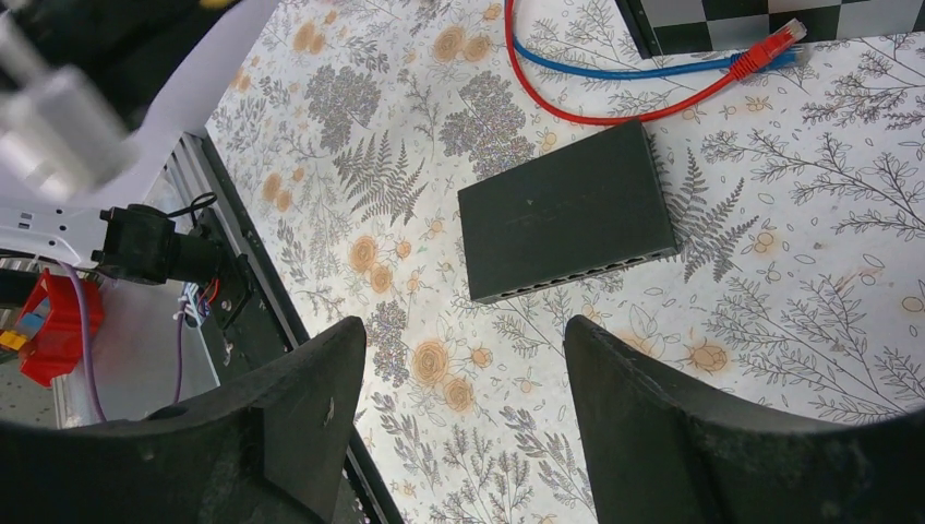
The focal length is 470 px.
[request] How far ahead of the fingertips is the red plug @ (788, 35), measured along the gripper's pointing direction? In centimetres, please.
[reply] 21.5 centimetres.
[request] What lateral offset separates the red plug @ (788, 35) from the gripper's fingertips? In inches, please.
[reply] 7.9 inches to the right.
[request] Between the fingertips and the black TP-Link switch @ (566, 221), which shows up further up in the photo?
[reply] The black TP-Link switch @ (566, 221).
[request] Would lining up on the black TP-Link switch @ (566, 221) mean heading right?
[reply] yes
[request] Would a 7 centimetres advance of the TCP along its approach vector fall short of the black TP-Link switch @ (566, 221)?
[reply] yes
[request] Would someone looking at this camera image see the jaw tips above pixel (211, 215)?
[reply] No.
